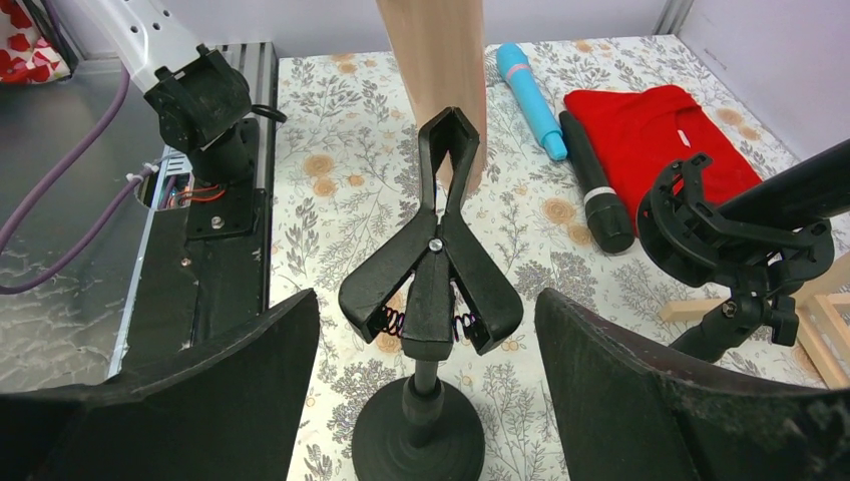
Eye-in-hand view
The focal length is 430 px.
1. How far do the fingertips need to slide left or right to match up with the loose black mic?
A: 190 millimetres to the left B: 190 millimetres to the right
B
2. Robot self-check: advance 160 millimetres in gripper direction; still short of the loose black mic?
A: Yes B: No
A
